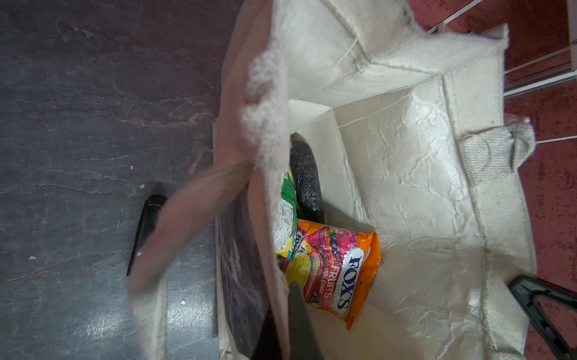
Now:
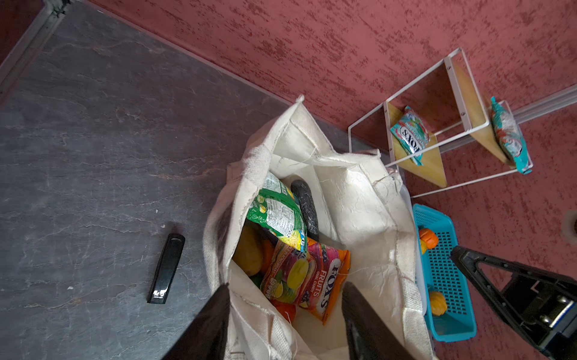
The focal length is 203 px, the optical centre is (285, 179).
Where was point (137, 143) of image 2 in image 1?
[94, 74]
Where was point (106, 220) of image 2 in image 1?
[66, 178]
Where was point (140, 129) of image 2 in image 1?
[97, 53]
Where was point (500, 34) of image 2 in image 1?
out of view
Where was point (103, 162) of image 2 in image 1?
[49, 100]
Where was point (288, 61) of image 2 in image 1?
out of view
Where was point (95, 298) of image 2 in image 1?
[65, 268]
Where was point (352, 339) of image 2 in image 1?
on the gripper
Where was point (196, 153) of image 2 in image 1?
[180, 92]
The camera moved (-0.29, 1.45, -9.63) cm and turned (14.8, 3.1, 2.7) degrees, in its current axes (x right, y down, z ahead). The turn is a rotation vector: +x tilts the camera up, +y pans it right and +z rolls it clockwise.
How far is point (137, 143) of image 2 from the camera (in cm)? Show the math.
Match in image 1: (94, 74)
Lens distortion: small, but non-square pixels can throw off triangulation
Depth: about 39.1 cm
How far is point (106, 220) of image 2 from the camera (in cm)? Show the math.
Match in image 1: (66, 178)
Lens distortion: small
With the camera's turn undone = (66, 178) rotated by (-14.8, -3.1, -2.7) degrees = (32, 245)
Disparity in x = 32 - 106 = -74 px
Pixels from centre = 32 - 285 = -253 px
Depth = (focal length * move right - pixels from centre * move ahead) / disparity = (203 * (-0.29) - (-253) * (-9.63)) / (-74) = (-58.87 - 2436.39) / (-74) = -2495.26 / (-74) = 33.7 cm
